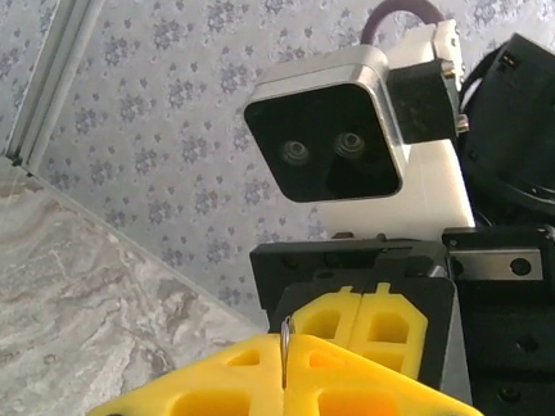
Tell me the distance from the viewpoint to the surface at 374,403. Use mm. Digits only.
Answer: 73
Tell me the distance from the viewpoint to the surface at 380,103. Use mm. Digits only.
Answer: 140
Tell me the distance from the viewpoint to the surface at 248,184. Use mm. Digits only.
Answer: 773
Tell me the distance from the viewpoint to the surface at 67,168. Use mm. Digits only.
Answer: 842
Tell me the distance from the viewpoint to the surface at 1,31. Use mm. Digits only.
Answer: 626
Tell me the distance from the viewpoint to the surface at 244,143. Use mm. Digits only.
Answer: 748
